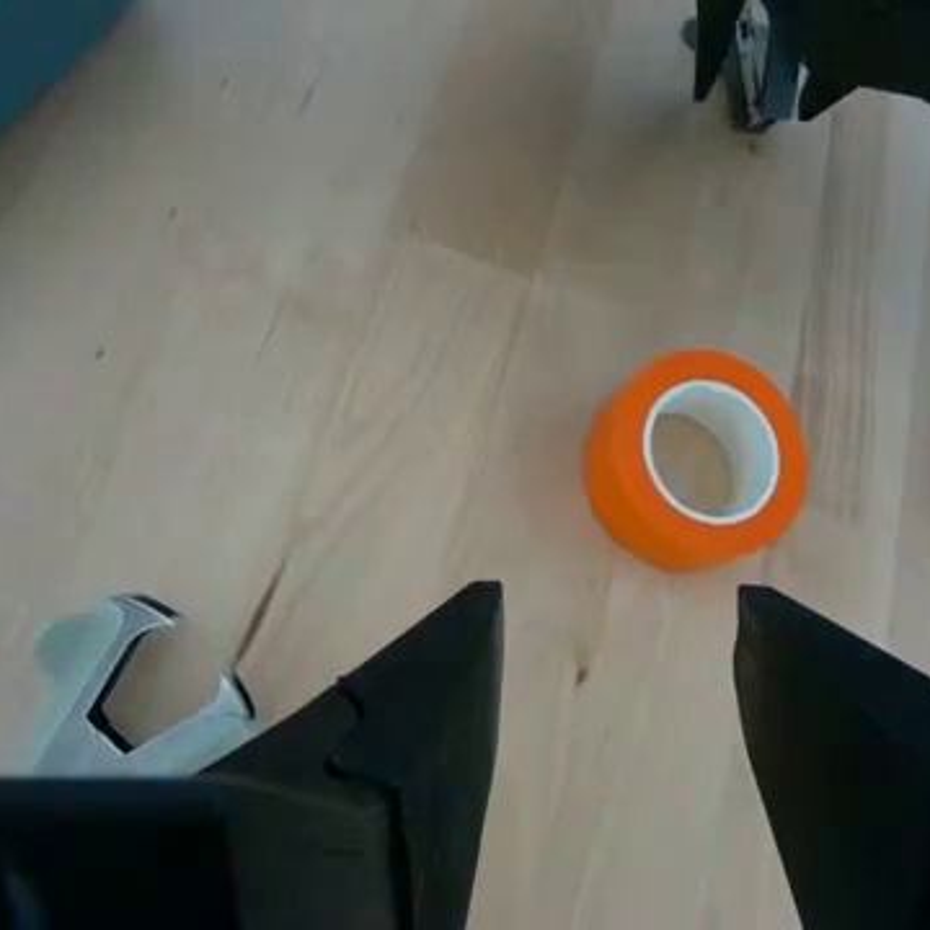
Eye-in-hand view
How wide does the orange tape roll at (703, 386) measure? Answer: 6.5 cm
